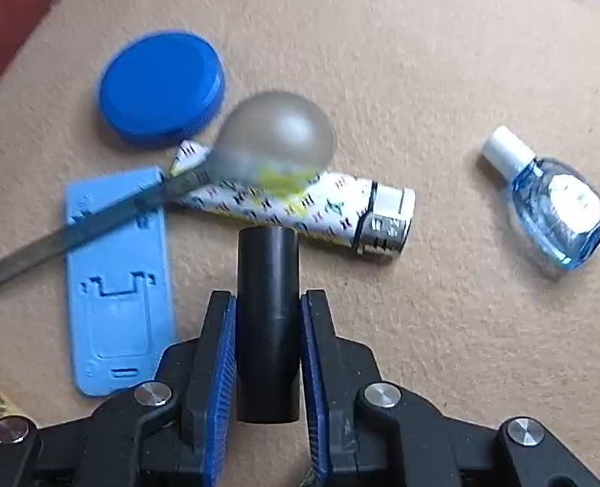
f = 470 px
the metal spoon located at x=144, y=200 depth from viewpoint:
15.0 cm
camera-to-blue phone stand located at x=117, y=302 distance:
14.5 cm
distance from camera to the round blue lid located at x=163, y=96:
15.9 cm
